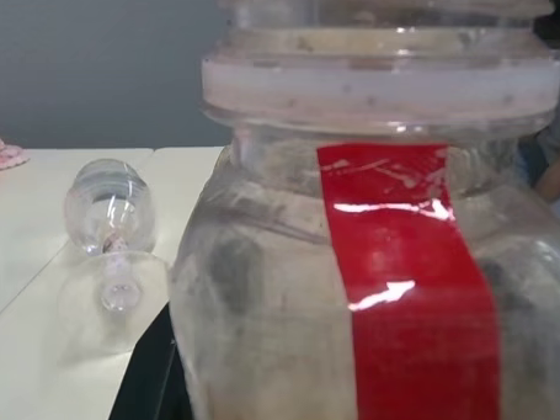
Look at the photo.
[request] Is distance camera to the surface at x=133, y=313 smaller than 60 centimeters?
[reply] Yes
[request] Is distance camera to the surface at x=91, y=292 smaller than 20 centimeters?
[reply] No
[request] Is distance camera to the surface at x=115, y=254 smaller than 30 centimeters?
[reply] No
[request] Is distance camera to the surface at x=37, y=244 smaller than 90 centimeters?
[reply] Yes
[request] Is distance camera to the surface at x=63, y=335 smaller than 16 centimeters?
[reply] No
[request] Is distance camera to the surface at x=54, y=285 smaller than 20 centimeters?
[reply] No
